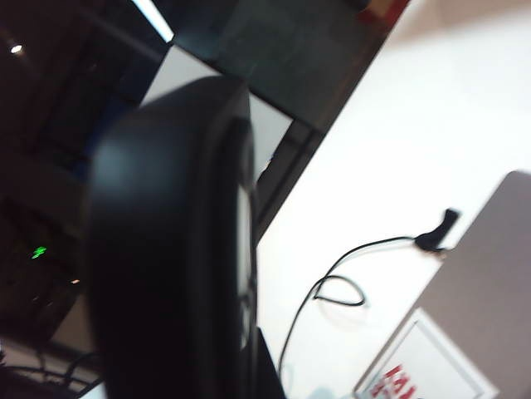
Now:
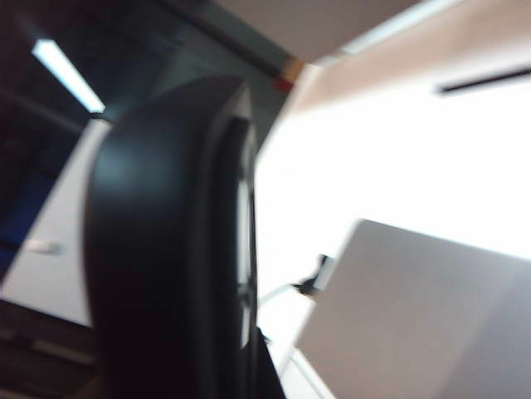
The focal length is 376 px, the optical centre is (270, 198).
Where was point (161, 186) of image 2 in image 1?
on the gripper
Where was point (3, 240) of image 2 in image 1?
[87, 157]
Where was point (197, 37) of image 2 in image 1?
out of view
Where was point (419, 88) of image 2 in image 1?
out of view
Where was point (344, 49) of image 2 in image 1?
out of view
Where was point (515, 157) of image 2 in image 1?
out of view
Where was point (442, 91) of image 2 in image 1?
out of view
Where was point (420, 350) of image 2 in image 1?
out of view
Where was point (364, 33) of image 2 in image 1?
out of view
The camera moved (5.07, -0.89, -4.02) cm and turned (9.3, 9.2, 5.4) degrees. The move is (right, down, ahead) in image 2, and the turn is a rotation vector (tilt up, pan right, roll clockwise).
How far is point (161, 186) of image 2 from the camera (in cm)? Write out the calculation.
Same point in image 1: it moves with the camera, so can't triangulate
Estimated depth ≈ 4.4 cm
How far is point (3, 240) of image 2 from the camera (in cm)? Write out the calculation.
Same point in image 1: (87, 157)
Lens distortion: small
Corrected for the turn = (87, 157) rotated by (-9.3, -9.2, -5.4) degrees = (5, 239)
Shift in x = 5 - 3 = 2 px, too small to triangulate
Estimated depth ≈ 304.3 cm
